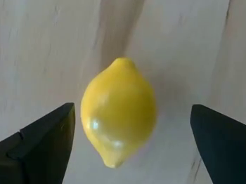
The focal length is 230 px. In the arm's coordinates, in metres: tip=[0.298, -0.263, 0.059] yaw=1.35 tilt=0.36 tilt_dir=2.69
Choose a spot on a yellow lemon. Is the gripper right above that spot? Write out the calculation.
Yellow lemon: at (119, 111)
Going straight down, the gripper lands at: (129, 114)
Error right in the image ~ -0.006 m
Error up in the image ~ 0.002 m
Image right, in the arm's axes = (cos(yaw), sin(yaw)) = (cos(1.35), sin(1.35)) = (0.219, 0.976)
Image up, in the arm's axes = (-sin(yaw), cos(yaw)) = (-0.976, 0.219)
Move = error right * image right + error up * image up = -0.006 * (0.219, 0.976) + 0.002 * (-0.976, 0.219) = (-0.003, -0.005) m
Goal = tip + move = (0.298, -0.263) + (-0.003, -0.005) = (0.295, -0.268) m
Length of the move = sqrt((-0.003)**2 + (-0.005)**2) = 0.006 m
Lined up (within 0.02 m)? 0.006 < 0.02, so yes
